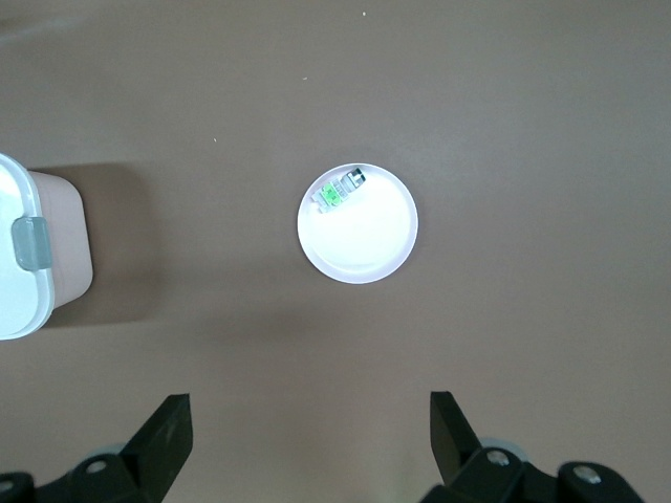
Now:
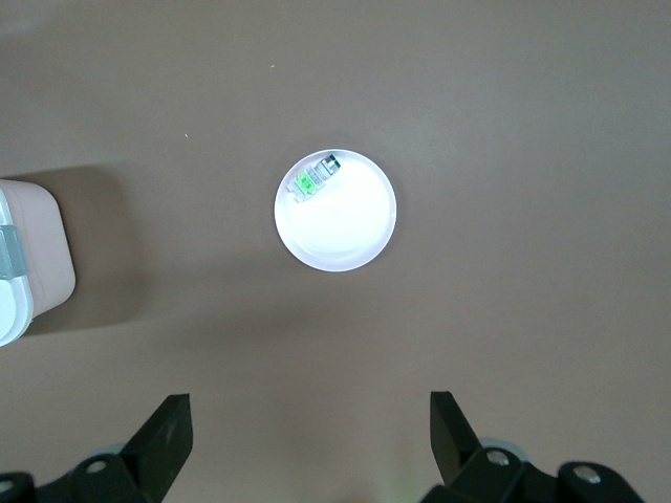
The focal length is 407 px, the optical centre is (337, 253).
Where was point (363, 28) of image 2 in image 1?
[396, 48]
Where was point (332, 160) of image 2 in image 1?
[358, 174]
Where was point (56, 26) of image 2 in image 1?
[95, 25]
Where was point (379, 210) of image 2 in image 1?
[399, 225]
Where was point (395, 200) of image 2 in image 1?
[417, 217]
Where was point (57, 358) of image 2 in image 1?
[67, 352]
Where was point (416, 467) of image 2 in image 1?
[419, 483]
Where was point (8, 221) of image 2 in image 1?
[38, 213]
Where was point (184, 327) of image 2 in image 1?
[197, 329]
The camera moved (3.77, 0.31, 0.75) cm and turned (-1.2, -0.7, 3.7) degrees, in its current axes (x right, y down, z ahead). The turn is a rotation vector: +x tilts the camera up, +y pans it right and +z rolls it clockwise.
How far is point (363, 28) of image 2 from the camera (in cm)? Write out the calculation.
Match in image 1: (396, 48)
Lens distortion: small
Corrected for the turn = (396, 48) rotated by (1.2, 0.7, -3.7) degrees = (388, 33)
Parallax in x = 388 − 363 = 25 px
Pixels from centre = 388 − 337 = 51 px
Depth = (focal length × move right − pixels from centre × move ahead) ÷ parallax = (407 × 3.77 − 51 × 0.75) ÷ 25 = (1534.39 − 38.25) ÷ 25 = 1496.14 ÷ 25 = 59.8 cm
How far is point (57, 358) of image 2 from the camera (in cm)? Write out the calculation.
Match in image 1: (67, 352)
Lens distortion: small
Corrected for the turn = (67, 352) rotated by (1.2, 0.7, -3.7) degrees = (82, 359)
Parallax in x = 82 − 57 = 25 px
Pixels from centre = 82 − 337 = -255 px
Depth = (focal length × move right − pixels from centre × move ahead) ÷ parallax = (407 × 3.77 − (-255) × 0.75) ÷ 25 = (1534.39 − (-191.25)) ÷ 25 = 1725.64 ÷ 25 = 69.0 cm
